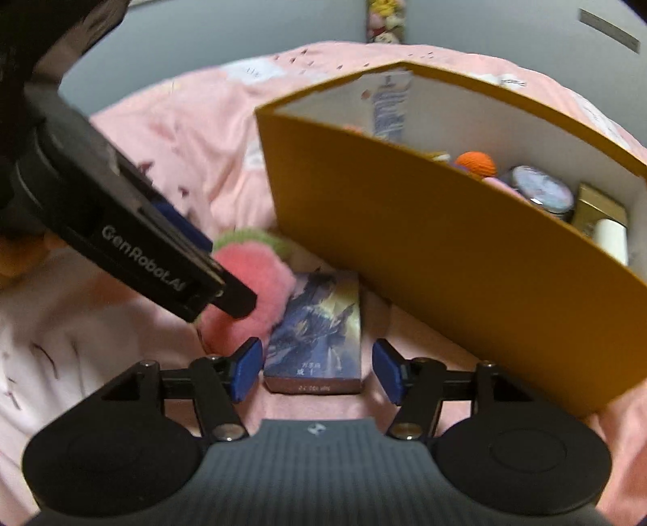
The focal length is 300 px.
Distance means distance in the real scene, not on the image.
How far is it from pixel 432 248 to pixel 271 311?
0.299 ft

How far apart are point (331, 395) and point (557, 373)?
129mm

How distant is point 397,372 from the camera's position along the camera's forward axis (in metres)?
0.095

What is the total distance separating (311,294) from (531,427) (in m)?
0.146

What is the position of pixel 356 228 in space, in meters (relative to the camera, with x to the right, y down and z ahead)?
(0.022, -0.026, 0.178)

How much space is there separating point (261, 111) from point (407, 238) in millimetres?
116

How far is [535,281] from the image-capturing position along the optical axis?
0.363 feet

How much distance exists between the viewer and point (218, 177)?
10.37 inches

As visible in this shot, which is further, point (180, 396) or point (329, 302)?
point (329, 302)

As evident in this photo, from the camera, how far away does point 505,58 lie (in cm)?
127.4

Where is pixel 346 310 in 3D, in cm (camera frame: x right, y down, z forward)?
(1.6, 2.2, 17.3)

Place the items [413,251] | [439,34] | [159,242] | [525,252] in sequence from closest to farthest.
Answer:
[159,242], [525,252], [413,251], [439,34]

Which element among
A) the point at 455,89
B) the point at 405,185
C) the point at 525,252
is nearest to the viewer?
the point at 525,252

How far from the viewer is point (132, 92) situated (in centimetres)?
97.1

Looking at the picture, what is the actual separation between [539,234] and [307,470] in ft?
0.381

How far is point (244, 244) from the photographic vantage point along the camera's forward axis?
179 millimetres

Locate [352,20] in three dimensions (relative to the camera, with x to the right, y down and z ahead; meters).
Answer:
(0.228, -1.711, 1.541)

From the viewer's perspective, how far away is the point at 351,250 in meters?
0.196

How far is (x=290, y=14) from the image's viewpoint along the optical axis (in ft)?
4.098

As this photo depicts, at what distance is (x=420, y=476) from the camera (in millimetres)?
43

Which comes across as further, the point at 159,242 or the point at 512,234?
the point at 512,234

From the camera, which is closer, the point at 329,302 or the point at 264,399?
the point at 264,399

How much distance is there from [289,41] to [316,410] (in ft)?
6.068
